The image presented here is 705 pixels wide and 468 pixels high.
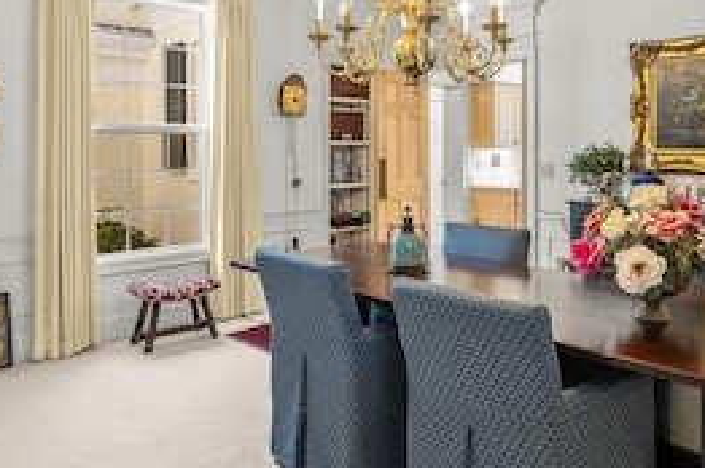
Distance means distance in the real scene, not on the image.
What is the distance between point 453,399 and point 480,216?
523 centimetres

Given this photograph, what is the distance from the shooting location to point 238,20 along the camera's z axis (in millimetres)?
5263

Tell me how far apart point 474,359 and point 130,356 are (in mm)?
3237

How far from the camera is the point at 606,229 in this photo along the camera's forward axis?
2249 millimetres

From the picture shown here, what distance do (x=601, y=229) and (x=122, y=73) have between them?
3920 millimetres

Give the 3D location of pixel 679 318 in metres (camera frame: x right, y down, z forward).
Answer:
(1.10, 0.27, 2.33)

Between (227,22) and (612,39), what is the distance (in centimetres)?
282

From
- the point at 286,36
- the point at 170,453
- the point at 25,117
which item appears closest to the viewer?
the point at 170,453

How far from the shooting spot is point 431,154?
724 centimetres

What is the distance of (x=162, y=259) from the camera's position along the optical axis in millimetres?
5271

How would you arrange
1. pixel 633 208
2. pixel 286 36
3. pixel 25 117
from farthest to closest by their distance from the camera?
1. pixel 286 36
2. pixel 25 117
3. pixel 633 208

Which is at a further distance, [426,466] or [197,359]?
[197,359]

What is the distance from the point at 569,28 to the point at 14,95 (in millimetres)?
3762

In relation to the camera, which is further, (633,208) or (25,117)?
(25,117)

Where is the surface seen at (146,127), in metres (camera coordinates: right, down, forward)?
(-1.43, -0.79, 5.12)

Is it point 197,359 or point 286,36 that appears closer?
point 197,359

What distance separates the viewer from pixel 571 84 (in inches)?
198

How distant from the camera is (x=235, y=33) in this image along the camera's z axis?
526 centimetres

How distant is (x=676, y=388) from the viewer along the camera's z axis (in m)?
2.34

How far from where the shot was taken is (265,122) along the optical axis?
5636 millimetres

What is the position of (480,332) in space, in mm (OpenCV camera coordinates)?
(357, 251, 1945)

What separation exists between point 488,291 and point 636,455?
2.80ft

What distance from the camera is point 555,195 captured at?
525cm
